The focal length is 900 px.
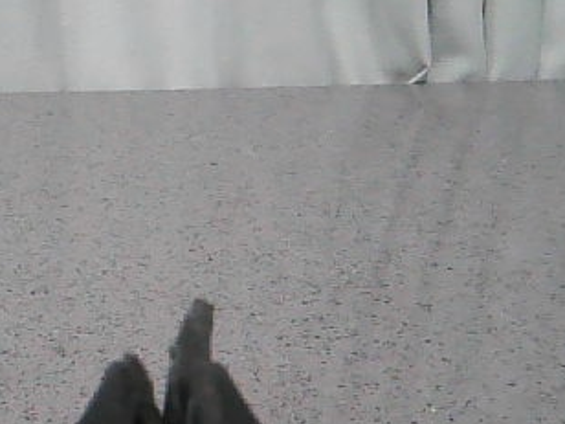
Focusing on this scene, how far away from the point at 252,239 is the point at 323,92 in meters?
0.312

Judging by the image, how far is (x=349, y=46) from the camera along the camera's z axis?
864 millimetres

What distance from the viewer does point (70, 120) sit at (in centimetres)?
75.1

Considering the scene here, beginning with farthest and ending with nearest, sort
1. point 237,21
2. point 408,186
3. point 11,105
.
point 237,21 > point 11,105 > point 408,186

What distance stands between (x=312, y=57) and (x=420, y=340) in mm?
443

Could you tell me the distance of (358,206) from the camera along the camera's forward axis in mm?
620

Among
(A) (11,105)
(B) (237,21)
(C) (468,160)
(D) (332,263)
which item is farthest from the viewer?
(B) (237,21)

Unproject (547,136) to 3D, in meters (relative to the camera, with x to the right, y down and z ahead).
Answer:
(0.211, -0.060, 0.759)

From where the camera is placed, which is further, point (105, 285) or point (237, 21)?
point (237, 21)

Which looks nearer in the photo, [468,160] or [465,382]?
[465,382]

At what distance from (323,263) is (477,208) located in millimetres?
139

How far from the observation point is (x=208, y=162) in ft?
2.231

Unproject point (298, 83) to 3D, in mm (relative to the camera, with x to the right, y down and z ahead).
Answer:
(14, -123, 868)

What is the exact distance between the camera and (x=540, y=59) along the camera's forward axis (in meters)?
0.904

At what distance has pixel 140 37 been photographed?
822 mm

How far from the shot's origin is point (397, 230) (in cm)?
58.8

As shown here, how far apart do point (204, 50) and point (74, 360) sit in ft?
1.507

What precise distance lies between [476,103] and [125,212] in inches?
14.85

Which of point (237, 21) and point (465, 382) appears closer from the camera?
point (465, 382)

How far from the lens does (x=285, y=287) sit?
51.5 cm

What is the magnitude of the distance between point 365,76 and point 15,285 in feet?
1.563

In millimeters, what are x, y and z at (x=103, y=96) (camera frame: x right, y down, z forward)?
(-164, -107, 817)

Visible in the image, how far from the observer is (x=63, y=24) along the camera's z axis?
802 millimetres
